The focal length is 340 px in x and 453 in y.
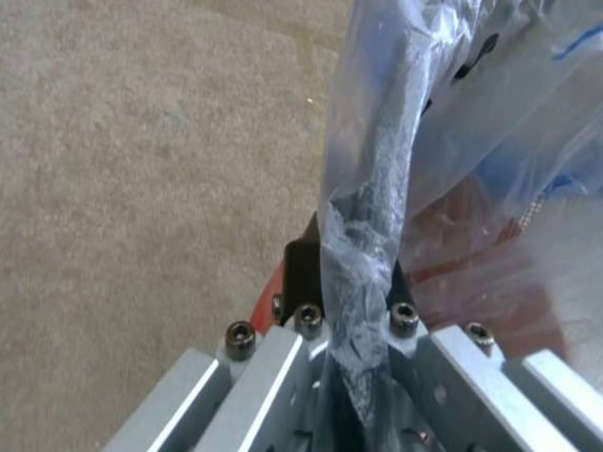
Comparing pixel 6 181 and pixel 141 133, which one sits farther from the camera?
pixel 141 133

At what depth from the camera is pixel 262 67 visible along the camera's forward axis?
678 mm

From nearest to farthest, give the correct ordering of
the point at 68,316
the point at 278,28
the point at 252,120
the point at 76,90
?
the point at 68,316
the point at 76,90
the point at 252,120
the point at 278,28

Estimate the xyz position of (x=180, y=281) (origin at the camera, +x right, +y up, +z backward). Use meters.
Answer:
(-0.161, -0.056, -0.452)

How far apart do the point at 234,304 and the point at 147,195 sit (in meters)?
0.171

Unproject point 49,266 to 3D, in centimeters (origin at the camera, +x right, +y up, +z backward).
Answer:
(-30.0, -3.6, -40.0)

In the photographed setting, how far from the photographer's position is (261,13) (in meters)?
0.749

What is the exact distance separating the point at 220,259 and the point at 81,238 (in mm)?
174

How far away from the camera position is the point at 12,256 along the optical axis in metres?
0.390

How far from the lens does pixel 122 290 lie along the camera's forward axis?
42.0cm

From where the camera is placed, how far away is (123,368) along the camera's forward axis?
38.7cm

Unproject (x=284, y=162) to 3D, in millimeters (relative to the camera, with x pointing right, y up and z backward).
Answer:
(-30, 84, -601)

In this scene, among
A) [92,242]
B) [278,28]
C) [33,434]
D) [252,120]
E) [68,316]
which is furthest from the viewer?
[278,28]

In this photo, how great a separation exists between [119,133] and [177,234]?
15.2 cm

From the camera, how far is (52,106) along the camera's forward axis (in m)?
0.483

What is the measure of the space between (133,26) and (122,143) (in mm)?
201

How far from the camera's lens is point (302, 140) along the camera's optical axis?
639mm

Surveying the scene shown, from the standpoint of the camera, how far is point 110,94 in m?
0.528

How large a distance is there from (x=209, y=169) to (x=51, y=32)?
29.5 cm

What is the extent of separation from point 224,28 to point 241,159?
0.249 metres

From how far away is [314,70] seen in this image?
2.421 feet

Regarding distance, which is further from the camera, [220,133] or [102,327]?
[220,133]

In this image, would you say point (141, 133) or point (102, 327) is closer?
point (102, 327)
